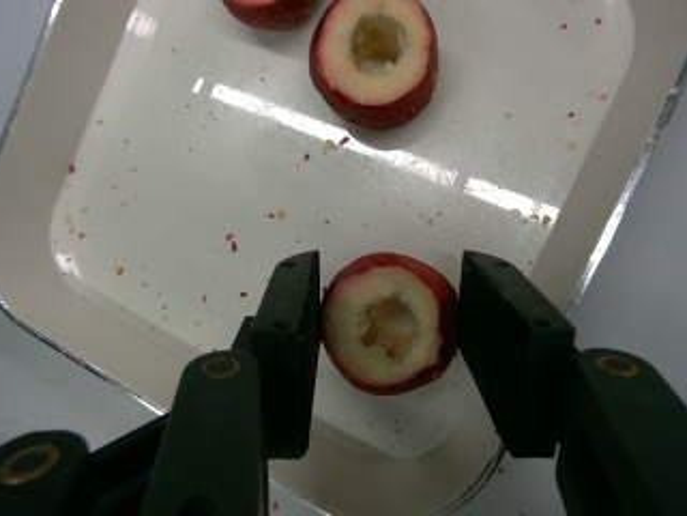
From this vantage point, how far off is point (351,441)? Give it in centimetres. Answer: approx. 12.1 cm
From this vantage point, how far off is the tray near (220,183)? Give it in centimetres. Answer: approx. 13.1 cm
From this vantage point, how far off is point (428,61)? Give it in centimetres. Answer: approx. 10.0 cm
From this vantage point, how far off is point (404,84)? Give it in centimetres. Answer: approx. 10.1 cm
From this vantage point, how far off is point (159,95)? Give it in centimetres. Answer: approx. 13.7 cm
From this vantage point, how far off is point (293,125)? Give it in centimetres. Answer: approx. 12.6 cm
